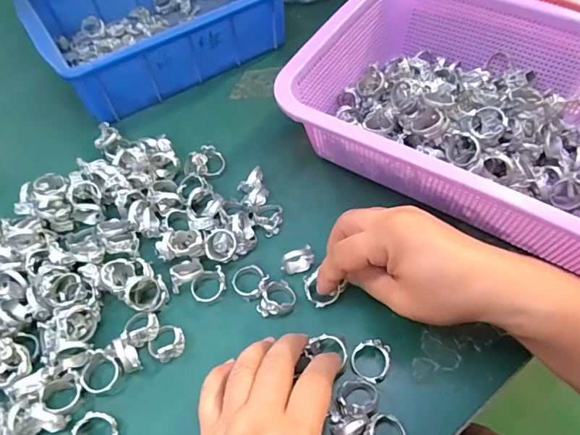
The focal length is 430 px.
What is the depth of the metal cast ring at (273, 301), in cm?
31.7
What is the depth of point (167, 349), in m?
0.29
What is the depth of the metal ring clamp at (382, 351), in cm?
29.2
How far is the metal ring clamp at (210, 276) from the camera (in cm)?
32.5
